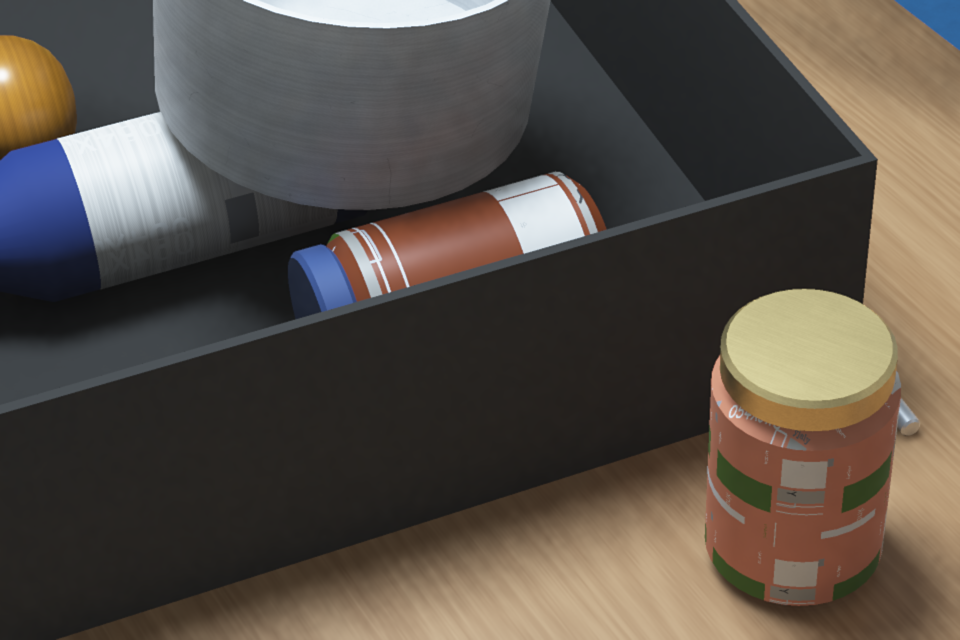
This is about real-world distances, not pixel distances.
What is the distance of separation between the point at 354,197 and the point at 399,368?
11.6cm

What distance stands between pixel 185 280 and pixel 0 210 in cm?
9.5

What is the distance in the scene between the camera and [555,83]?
1.116 metres

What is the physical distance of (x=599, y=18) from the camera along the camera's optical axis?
110.8 cm

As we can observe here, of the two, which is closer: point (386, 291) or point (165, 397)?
point (165, 397)

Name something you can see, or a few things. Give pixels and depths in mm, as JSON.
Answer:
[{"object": "jar", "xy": [801, 446], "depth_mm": 802}]

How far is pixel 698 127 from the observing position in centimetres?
102.6

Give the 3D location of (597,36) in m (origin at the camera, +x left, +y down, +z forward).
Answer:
(-0.058, -0.139, 1.118)

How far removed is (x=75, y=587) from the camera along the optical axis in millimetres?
852

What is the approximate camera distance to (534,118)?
1095 mm

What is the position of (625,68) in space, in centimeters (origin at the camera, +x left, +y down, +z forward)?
(-7.0, -12.1, 109.3)

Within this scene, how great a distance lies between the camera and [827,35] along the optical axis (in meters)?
1.143

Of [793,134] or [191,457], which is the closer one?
[191,457]

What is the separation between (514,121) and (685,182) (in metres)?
0.124

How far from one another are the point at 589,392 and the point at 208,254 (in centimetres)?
20.0

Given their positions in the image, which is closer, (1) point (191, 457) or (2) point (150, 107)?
(1) point (191, 457)

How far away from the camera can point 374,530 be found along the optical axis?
896 millimetres

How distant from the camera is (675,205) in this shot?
1.042 metres
